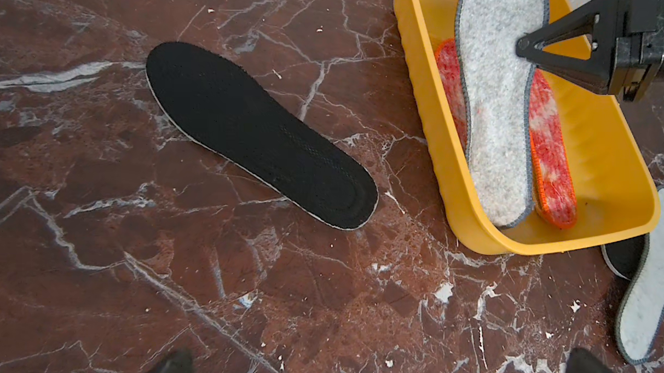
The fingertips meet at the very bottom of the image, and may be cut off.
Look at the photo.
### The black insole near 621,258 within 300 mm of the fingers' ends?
no

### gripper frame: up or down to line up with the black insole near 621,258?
down

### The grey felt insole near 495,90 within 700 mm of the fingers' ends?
yes

